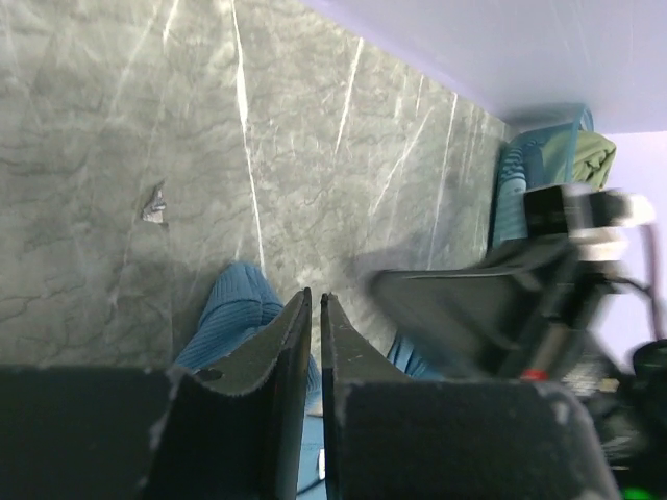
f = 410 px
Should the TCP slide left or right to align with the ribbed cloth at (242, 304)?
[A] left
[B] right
A

